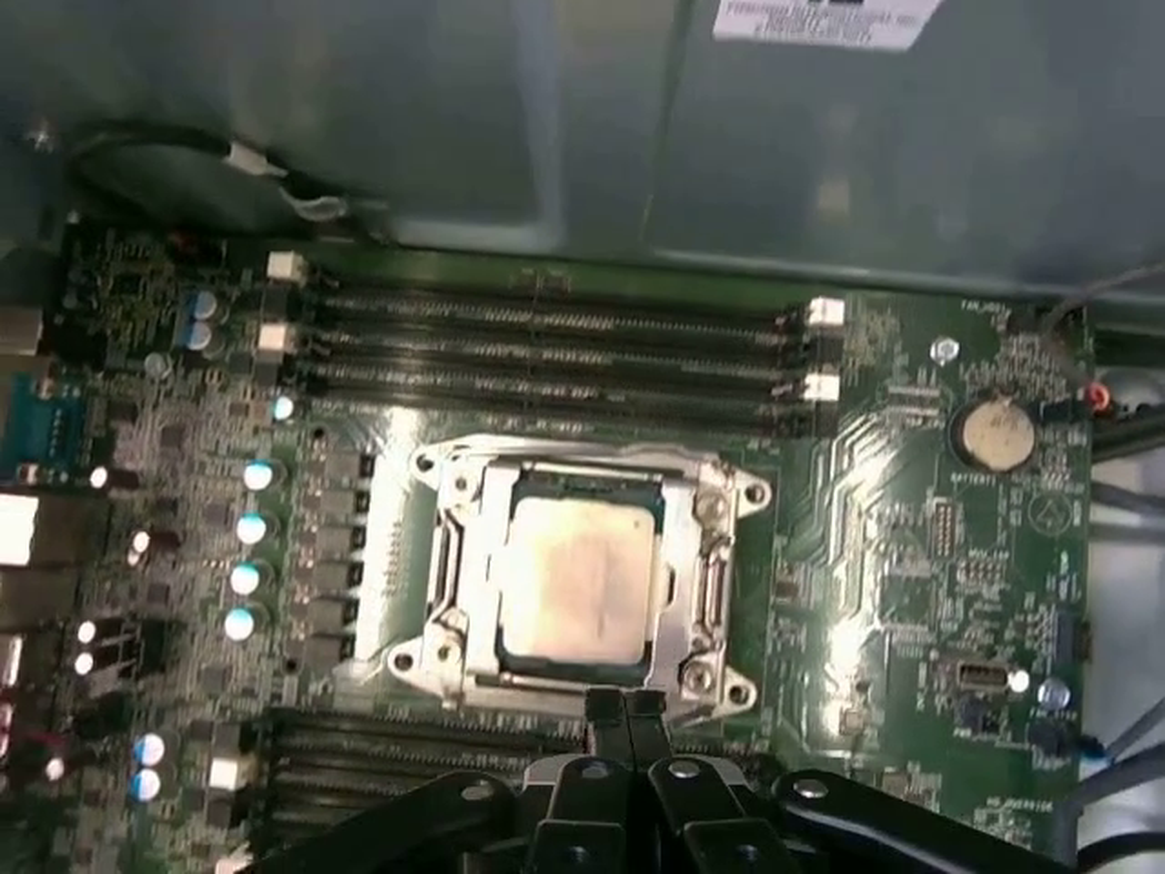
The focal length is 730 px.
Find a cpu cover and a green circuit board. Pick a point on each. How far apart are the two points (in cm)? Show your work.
Cpu cover: pixel (476, 579), depth ~ 19.8 cm
Green circuit board: pixel (911, 528), depth ~ 20.4 cm
Offset in the image plane ~ 12.3 cm
Depth offset = 20.4 - 19.8 = 0.6 cm
Distance = sqrt(offset in the image plane**2 + depth offset**2) = sqrt(12.3**2 + 0.6**2) = 12.3 cm
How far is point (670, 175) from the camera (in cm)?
15.8
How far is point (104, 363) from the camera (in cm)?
21.0
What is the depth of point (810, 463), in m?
0.206
